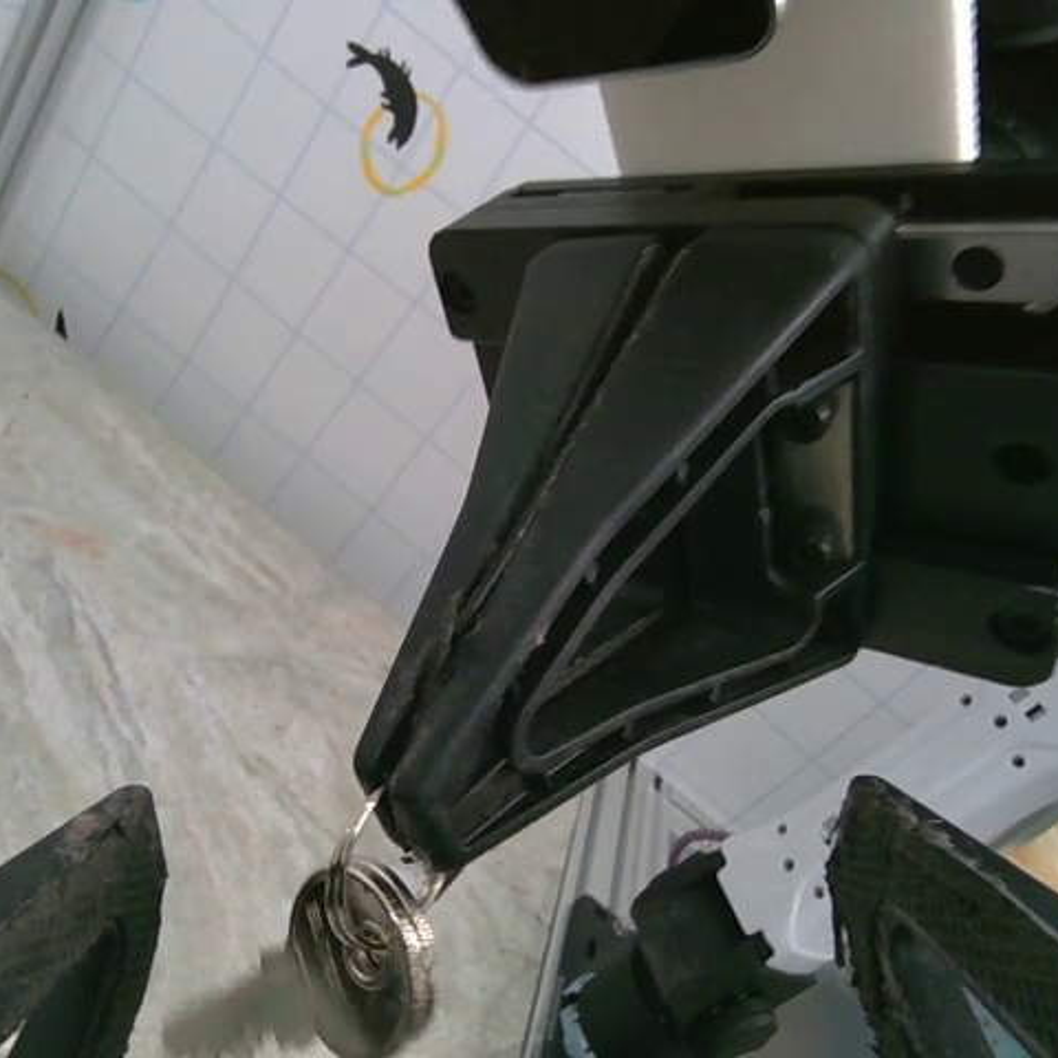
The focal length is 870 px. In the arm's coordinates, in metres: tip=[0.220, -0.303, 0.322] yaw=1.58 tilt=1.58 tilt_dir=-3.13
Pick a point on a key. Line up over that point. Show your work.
Key: pixel (369, 962)
Spot straight below the gripper: (496, 830)
Offset right in the picture ≈ -0.007 m
Offset up in the picture ≈ -0.013 m
Picture right, in the arm's axes = (cos(yaw), sin(yaw)) = (cos(1.58), sin(1.58)) = (-0.009, 1.000)
Picture up, in the arm's axes = (-sin(yaw), cos(yaw)) = (-1.000, -0.009)
Move = offset right * picture right + offset up * picture up = -0.007 * (-0.009, 1.000) + (-0.013) * (-1.000, -0.009) = (0.013, -0.007) m
New position = tip + move = (0.220, -0.303) + (0.013, -0.007) = (0.233, -0.310) m
Distance to move = sqrt(0.013^2 + (-0.007)^2) = 0.015 m
Lined up to begin with (within 0.02 m)? 0.015 < 0.02, so yes
